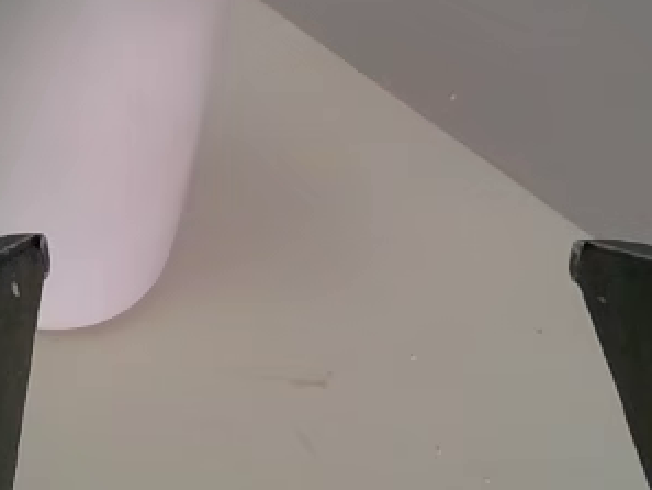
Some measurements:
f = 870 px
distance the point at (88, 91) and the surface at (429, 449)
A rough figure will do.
18 cm.
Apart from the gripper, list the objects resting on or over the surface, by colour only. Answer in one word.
Pink
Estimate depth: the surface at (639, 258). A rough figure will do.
9 cm.
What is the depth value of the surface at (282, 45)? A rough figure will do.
40 cm.
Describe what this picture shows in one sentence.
Two dark gripper jaws are held apart over a scuffed, pale beige surface, with a smooth, pale pink object with a rounded end at the left and a plain grey area at the upper right.
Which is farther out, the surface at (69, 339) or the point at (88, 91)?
The surface at (69, 339).
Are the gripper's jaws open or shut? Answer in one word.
Open
